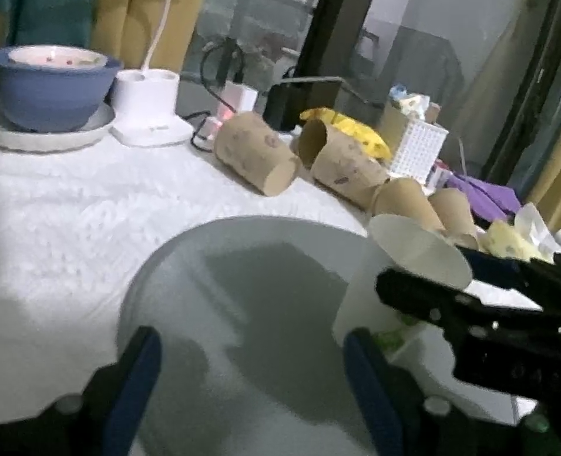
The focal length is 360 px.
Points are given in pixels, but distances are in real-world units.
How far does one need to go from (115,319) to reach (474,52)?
42.62 inches

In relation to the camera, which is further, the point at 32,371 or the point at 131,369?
the point at 32,371

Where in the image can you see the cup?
(370, 295)

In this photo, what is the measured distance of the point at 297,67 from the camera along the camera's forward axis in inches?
25.98

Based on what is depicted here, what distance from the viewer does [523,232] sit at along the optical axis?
460mm

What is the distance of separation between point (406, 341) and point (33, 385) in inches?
8.28

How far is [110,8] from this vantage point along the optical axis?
1.174 ft

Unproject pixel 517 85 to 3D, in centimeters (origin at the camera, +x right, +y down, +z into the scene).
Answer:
(87.1, -52.2, 102.7)

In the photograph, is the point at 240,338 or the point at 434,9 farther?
the point at 434,9

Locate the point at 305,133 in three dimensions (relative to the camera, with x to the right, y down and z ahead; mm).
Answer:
(38, -143, 531)

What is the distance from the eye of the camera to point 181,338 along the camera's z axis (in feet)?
0.63

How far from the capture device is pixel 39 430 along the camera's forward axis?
57 millimetres

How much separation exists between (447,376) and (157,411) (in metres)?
0.21

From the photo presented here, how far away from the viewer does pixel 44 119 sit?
1.002 feet

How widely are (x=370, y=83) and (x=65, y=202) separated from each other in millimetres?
699

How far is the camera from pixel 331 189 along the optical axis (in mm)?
485

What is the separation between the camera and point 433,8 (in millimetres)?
689

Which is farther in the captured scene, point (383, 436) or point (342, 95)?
point (342, 95)
